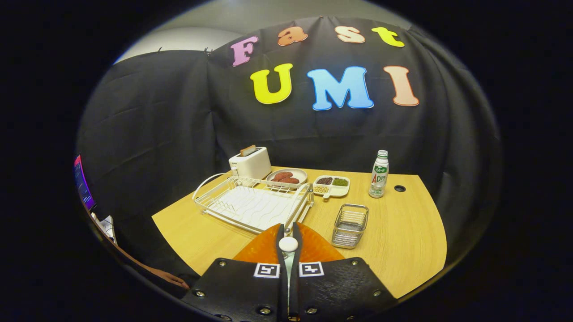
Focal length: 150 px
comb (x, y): not visible
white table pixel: not in this picture
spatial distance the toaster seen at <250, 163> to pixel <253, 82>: 0.641 metres
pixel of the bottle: <378, 174>
